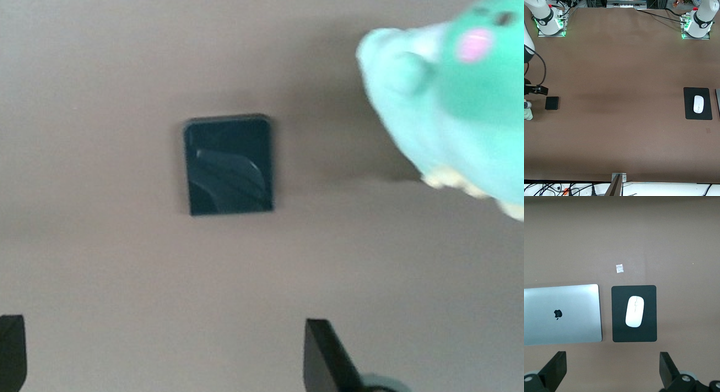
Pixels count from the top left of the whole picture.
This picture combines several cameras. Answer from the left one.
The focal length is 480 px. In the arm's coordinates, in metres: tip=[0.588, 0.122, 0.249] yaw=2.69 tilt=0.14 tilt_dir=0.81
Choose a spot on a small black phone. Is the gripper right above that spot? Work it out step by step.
Small black phone: at (228, 164)
Going straight down, the gripper lands at: (197, 156)
Error right in the image: about 0.026 m
Error up in the image: about -0.008 m
Image right, in the arm's axes = (cos(yaw), sin(yaw)) = (cos(2.69), sin(2.69)) = (-0.900, 0.436)
Image up, in the arm's axes = (-sin(yaw), cos(yaw)) = (-0.436, -0.900)
Move = error right * image right + error up * image up = 0.026 * (-0.900, 0.436) + (-0.008) * (-0.436, -0.900) = (-0.020, 0.019) m
New position = tip + move = (0.588, 0.122) + (-0.020, 0.019) = (0.568, 0.141) m
Length of the move = sqrt((-0.020)^2 + 0.019^2) = 0.028 m
Lined up (within 0.02 m)? 0.028 >= 0.02, so no
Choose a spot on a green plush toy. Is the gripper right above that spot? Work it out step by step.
Green plush toy: at (492, 107)
Going straight down, the gripper lands at: (197, 156)
Error right in the image: about 0.149 m
Error up in the image: about 0.063 m
Image right, in the arm's axes = (cos(yaw), sin(yaw)) = (cos(2.69), sin(2.69)) = (-0.900, 0.436)
Image up, in the arm's axes = (-sin(yaw), cos(yaw)) = (-0.436, -0.900)
Move = error right * image right + error up * image up = 0.149 * (-0.900, 0.436) + 0.063 * (-0.436, -0.900) = (-0.162, 0.008) m
New position = tip + move = (0.588, 0.122) + (-0.162, 0.008) = (0.426, 0.130) m
Length of the move = sqrt((-0.162)^2 + 0.008^2) = 0.162 m
Lined up (within 0.02 m)? 0.162 >= 0.02, so no
